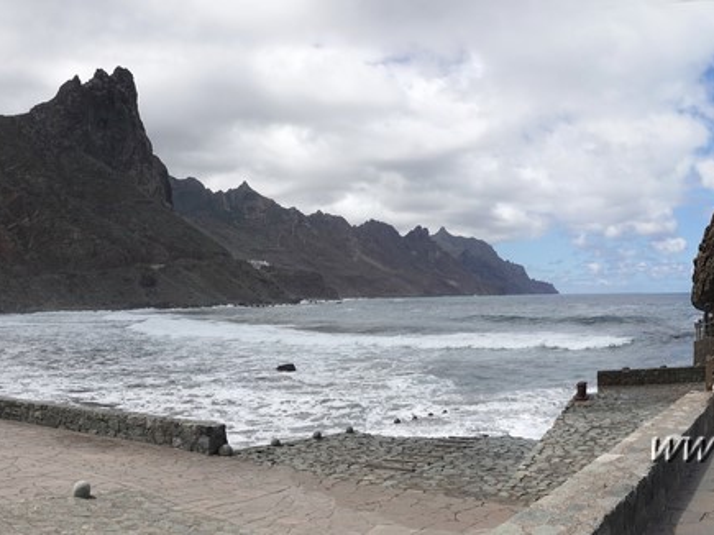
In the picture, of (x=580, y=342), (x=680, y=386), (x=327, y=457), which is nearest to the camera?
(x=327, y=457)

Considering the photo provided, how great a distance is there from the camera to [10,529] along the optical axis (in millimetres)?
8373

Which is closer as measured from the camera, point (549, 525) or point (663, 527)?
point (549, 525)

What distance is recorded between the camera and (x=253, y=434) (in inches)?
766

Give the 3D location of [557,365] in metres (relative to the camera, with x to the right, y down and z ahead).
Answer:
(9.44, 4.62, 37.24)

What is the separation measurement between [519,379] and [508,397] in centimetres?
565

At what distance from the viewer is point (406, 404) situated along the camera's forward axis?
2415cm

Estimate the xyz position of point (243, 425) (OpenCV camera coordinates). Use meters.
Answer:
(-2.78, 3.97, 20.73)

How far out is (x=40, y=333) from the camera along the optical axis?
208 feet

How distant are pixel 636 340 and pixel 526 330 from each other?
14929 mm

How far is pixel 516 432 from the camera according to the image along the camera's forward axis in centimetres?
1870

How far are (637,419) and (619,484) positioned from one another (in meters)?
10.1

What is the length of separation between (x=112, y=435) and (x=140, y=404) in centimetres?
1116

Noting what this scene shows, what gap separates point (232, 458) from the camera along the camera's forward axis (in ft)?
43.2

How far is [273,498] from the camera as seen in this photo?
10.4 meters

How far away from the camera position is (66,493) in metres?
10.1

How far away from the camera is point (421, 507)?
9965 millimetres

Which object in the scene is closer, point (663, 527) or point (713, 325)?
point (663, 527)

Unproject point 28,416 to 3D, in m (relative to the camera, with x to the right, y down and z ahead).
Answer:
(-6.06, 2.78, 16.00)

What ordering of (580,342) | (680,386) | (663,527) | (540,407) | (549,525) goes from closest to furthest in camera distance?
(549,525) < (663,527) < (680,386) < (540,407) < (580,342)

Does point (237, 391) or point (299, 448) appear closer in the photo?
point (299, 448)

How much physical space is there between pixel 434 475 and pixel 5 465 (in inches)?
235

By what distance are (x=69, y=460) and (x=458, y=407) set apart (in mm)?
13064
